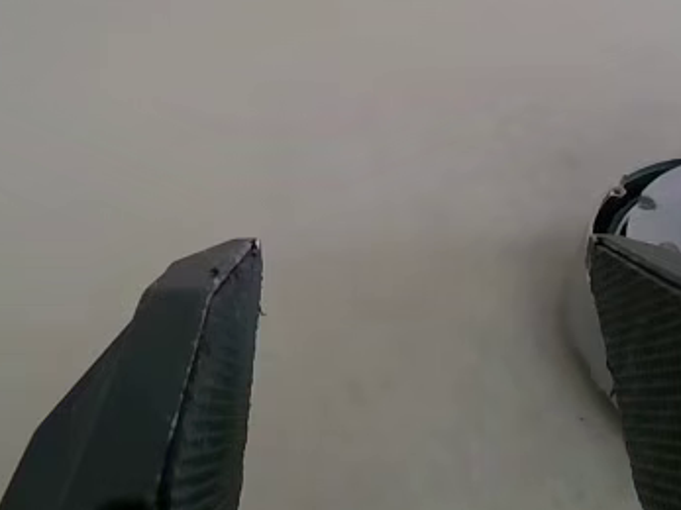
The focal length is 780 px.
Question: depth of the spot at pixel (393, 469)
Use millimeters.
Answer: Around 177 millimeters.

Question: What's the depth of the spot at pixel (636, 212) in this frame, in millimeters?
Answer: The spot at pixel (636, 212) sits about 198 millimeters away.

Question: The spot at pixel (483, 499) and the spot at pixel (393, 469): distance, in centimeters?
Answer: About 2.1 centimeters apart.

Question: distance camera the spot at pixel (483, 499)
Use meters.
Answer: Close to 0.176 meters.

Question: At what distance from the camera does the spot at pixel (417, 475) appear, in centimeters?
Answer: Roughly 17.7 centimeters from the viewpoint.

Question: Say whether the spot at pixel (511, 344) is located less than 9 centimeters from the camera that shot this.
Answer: No.

